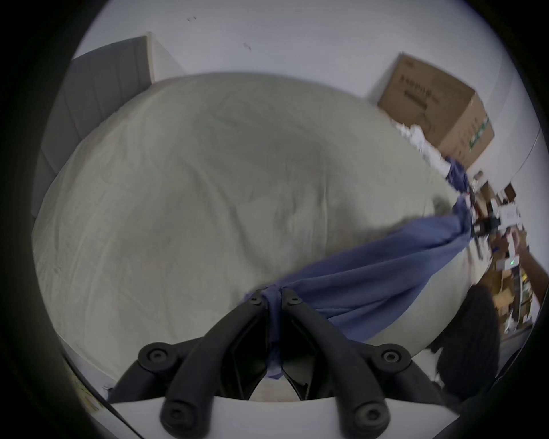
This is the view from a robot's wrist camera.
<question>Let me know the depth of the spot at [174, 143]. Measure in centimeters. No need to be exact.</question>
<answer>About 25 cm.</answer>
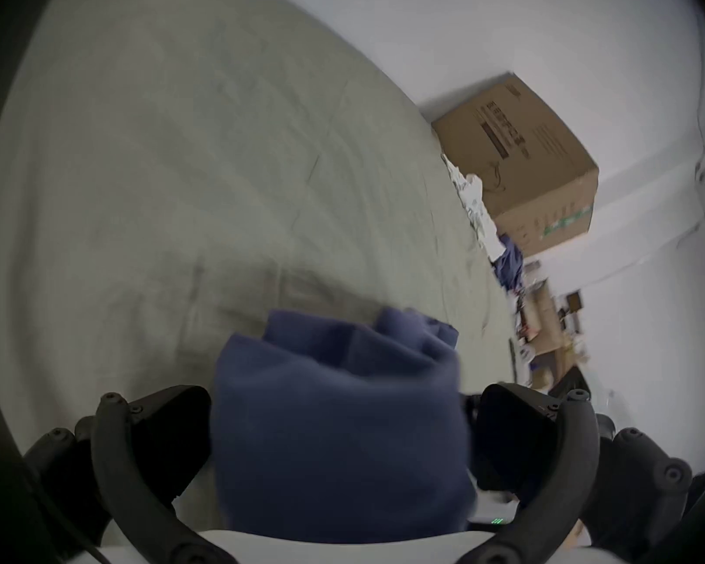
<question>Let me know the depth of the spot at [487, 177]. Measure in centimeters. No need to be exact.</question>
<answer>About 76 cm.</answer>
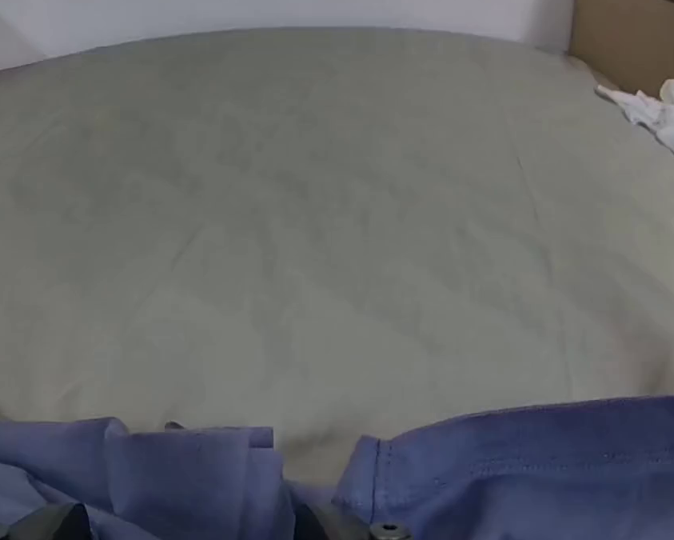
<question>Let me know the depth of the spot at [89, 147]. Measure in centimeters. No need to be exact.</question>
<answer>About 39 cm.</answer>
